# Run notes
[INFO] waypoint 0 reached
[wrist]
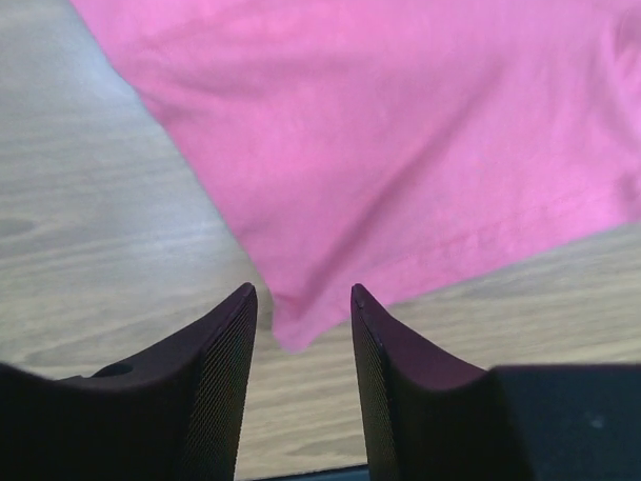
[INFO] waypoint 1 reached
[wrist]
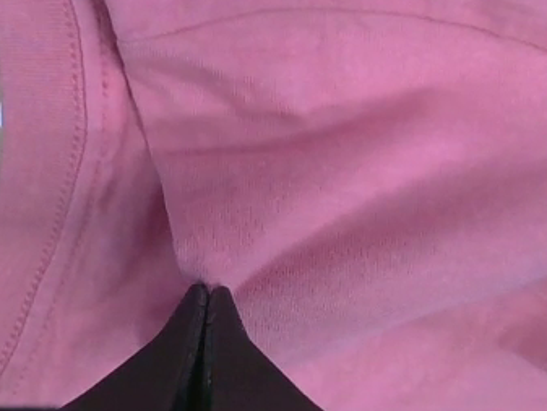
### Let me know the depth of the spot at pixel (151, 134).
Roughly 18.4 cm from the viewpoint.

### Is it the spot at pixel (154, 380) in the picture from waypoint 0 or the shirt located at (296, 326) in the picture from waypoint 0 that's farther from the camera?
That would be the shirt located at (296, 326) in the picture from waypoint 0.

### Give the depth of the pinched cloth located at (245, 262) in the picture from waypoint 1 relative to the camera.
The camera is 18.7 cm from the pinched cloth located at (245, 262) in the picture from waypoint 1.

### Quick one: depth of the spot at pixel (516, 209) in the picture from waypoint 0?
20.6 cm, roughly.

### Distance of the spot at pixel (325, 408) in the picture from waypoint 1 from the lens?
Around 23.5 cm.

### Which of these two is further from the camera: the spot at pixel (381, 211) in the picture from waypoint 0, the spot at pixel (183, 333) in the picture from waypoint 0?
the spot at pixel (381, 211) in the picture from waypoint 0

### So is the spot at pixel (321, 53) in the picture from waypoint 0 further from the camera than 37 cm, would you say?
no

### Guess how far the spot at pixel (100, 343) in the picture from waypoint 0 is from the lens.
21.4 cm from the camera.

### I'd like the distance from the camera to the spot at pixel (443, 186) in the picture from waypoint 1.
That's 20.1 cm.

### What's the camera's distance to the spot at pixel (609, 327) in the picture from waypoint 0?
23.5 cm or so.

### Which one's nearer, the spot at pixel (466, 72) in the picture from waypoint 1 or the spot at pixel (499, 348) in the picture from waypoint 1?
the spot at pixel (466, 72) in the picture from waypoint 1

